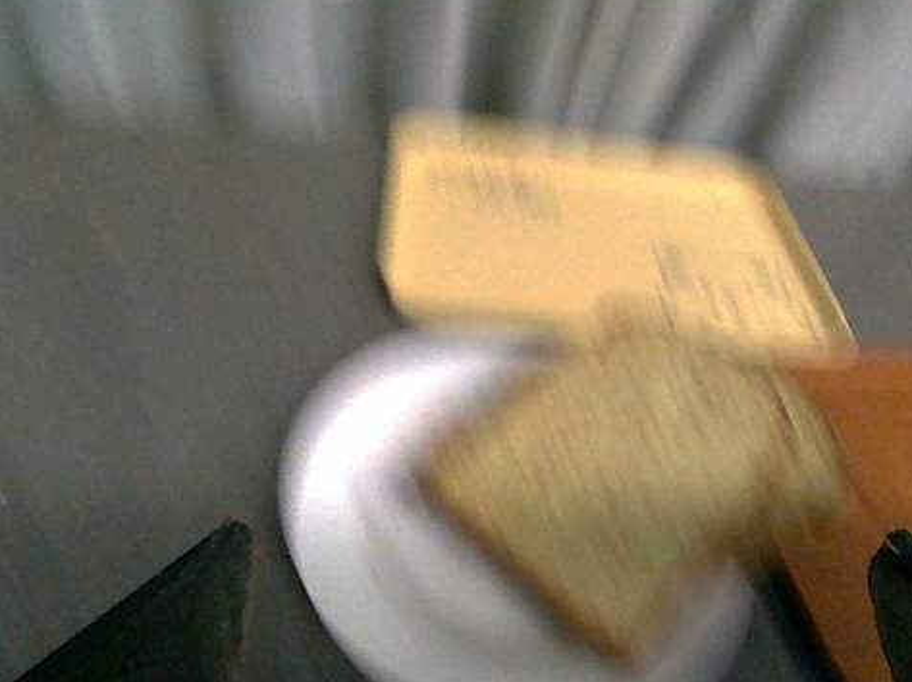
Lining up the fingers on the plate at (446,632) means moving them 2.7 cm to the left and 17.5 cm down.
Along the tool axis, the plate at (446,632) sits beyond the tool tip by 14.5 cm.
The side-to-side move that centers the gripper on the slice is 5.7 cm to the right.
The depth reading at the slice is 32.1 cm.
